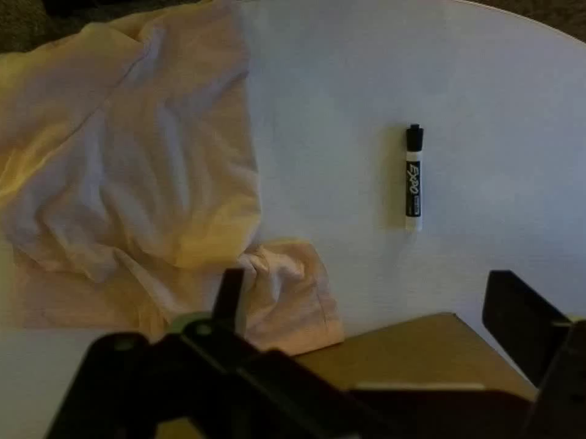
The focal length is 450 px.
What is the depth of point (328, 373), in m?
0.511
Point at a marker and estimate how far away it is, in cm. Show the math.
Location: (414, 135)
Opposite edges: (413, 230), (414, 124)
Span in the image = √((414 - 413)² + (230 - 124)²) = 106 px
True span ≈ 12.6 cm
Distance from the camera = focal length × true span / span in the image = 450 × 12.6 / 106 = 53.5 cm
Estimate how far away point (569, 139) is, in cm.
52.4
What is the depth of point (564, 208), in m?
0.556
